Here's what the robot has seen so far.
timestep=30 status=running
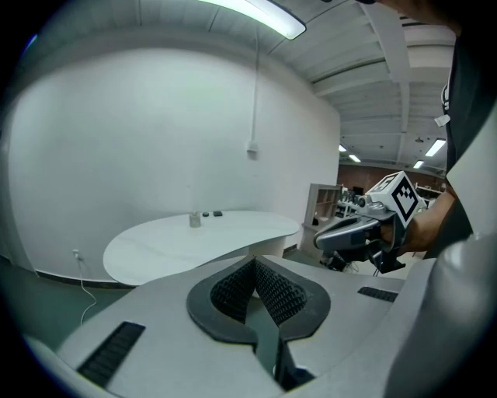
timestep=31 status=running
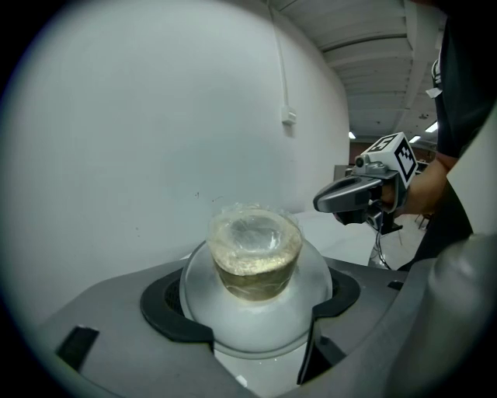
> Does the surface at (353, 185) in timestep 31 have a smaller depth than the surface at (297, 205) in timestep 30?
yes
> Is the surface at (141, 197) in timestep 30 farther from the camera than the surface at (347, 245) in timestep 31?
yes
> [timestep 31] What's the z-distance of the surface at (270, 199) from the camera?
0.65 m
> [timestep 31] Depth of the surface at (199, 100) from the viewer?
0.33 m
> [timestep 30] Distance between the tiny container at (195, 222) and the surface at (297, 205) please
1.30 m
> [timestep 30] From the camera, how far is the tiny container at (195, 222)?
0.67 m
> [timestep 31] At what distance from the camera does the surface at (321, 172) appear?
1.01 m
